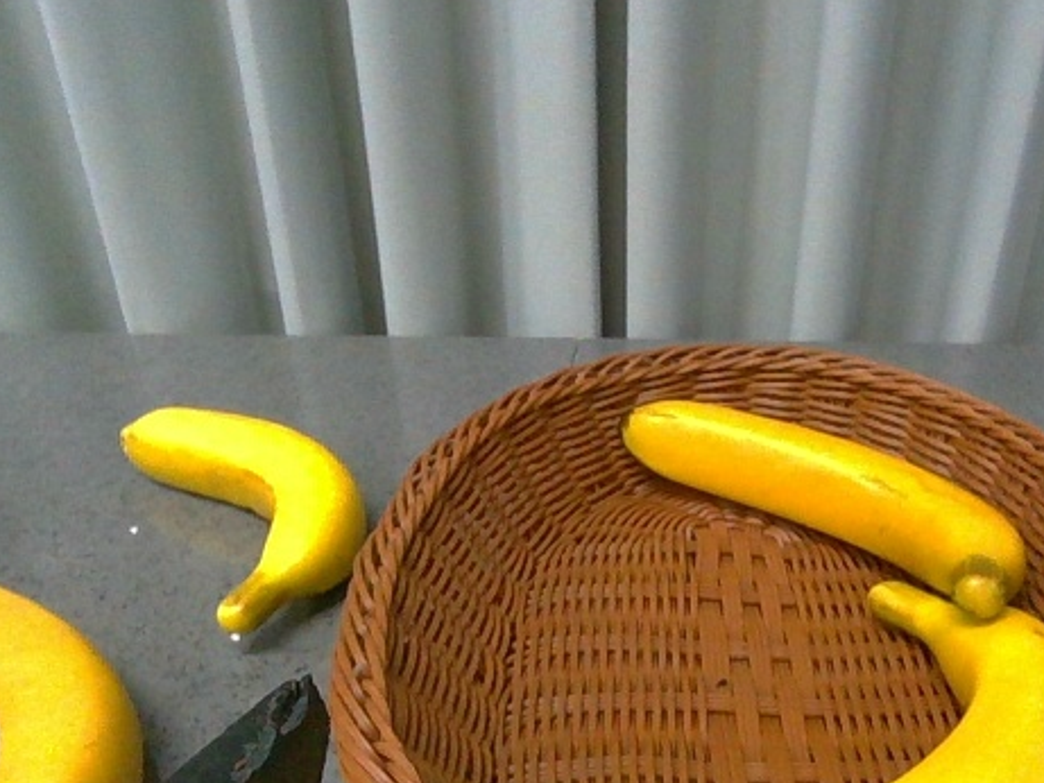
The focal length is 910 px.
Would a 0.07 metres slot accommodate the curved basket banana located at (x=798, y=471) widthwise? Yes.
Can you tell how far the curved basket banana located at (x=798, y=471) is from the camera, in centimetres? 37.4
